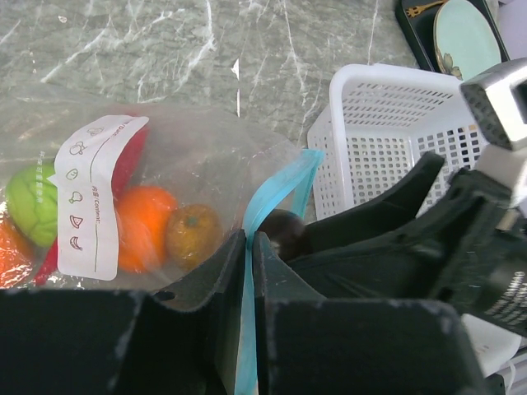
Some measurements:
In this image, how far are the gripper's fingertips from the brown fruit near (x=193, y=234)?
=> 10.9 centimeters, roughly.
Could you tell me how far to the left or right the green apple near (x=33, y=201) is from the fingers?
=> Just about 16.3 centimeters to the left.
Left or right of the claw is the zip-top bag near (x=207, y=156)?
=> The zip-top bag near (x=207, y=156)? left.
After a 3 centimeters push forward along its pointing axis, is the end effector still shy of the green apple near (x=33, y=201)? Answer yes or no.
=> Yes
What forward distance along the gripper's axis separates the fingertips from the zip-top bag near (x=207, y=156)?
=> 17.8 centimeters more.
